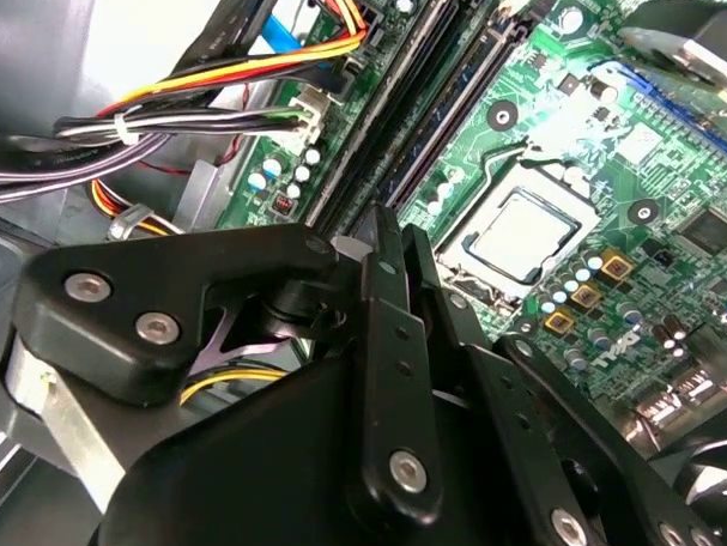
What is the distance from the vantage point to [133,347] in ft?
0.22

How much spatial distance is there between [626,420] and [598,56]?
191mm

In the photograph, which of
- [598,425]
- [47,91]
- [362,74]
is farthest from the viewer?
[47,91]

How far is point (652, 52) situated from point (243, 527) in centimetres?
15.9

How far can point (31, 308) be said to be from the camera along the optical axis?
0.225 ft

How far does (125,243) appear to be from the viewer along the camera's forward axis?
0.09 m

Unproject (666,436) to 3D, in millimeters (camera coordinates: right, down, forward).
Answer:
(157, 85, 246)

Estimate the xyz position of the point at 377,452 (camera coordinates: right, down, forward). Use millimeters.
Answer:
(2, 24, 65)

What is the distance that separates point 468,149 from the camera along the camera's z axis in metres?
0.19

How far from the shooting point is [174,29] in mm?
197

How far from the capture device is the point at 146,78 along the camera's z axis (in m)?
0.21

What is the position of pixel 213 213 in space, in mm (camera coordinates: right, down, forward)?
(-73, -29, 230)

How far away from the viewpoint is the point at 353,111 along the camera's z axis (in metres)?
0.19

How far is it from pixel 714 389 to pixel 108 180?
31.6 cm

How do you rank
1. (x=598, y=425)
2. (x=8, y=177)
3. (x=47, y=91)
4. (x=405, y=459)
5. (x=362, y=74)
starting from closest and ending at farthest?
(x=405, y=459)
(x=598, y=425)
(x=8, y=177)
(x=362, y=74)
(x=47, y=91)

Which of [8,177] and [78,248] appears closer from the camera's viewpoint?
[78,248]

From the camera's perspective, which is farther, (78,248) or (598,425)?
(598,425)

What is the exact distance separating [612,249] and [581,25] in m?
0.09

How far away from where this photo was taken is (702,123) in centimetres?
16.9

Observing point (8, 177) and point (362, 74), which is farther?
point (362, 74)

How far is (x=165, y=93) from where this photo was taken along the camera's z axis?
14.3 cm

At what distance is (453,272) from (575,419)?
122 mm

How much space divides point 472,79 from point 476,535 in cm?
15.1
